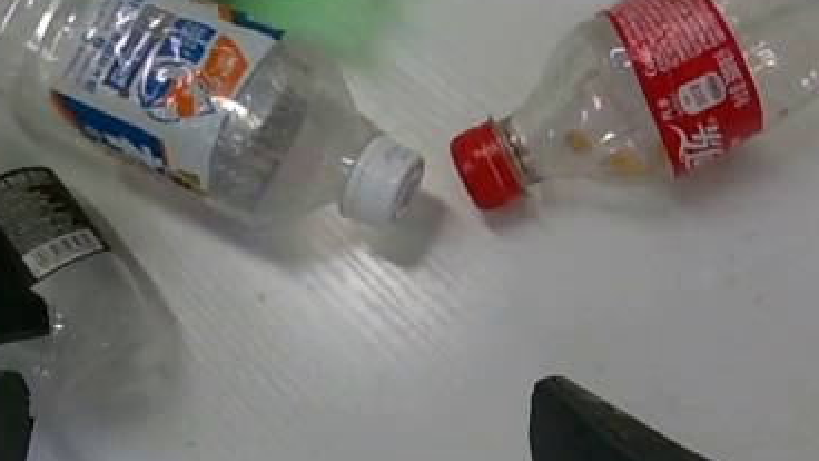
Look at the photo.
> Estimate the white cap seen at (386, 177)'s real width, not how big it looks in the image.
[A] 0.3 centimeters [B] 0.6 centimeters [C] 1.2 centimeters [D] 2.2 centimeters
[D]
